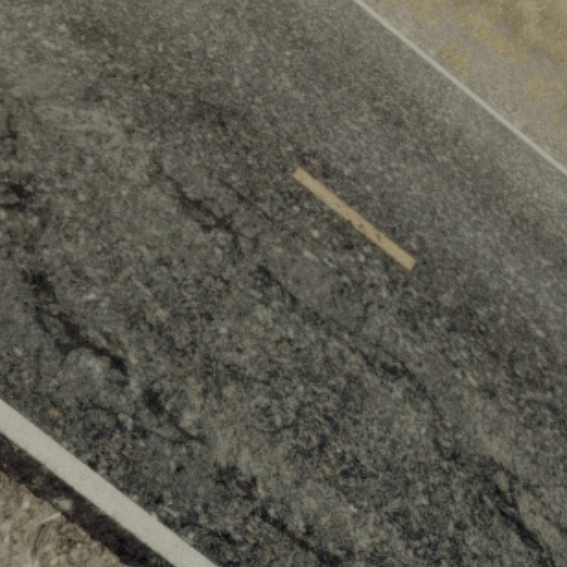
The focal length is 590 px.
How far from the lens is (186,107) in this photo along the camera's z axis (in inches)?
230

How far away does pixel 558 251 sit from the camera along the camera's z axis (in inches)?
326

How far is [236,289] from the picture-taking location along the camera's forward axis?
17.9 feet

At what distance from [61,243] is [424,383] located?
3.74 meters

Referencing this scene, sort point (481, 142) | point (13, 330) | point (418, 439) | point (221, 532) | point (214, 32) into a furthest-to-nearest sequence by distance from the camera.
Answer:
point (481, 142), point (214, 32), point (418, 439), point (221, 532), point (13, 330)

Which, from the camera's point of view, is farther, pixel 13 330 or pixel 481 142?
pixel 481 142

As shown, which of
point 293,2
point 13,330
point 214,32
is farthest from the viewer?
point 293,2

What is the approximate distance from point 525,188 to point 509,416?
11.1ft

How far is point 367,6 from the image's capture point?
840cm

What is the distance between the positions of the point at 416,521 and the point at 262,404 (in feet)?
5.61

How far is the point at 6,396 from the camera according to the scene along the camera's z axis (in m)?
4.23

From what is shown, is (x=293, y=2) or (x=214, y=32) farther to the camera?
(x=293, y=2)

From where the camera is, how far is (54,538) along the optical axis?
14.0 feet

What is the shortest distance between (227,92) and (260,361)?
291 cm

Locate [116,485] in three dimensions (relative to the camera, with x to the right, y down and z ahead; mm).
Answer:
(-1258, 1461, 4478)

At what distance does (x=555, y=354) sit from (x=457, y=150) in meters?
2.72

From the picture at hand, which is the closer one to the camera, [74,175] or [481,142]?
[74,175]

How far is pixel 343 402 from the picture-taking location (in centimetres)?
569

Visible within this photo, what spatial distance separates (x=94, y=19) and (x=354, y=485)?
509cm

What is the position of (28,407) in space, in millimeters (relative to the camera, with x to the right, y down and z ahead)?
(-1893, 902, 4288)

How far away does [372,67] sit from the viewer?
25.6 ft

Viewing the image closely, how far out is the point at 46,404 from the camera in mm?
4362

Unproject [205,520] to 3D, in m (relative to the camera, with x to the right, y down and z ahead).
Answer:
(-0.63, 1.76, 4.74)
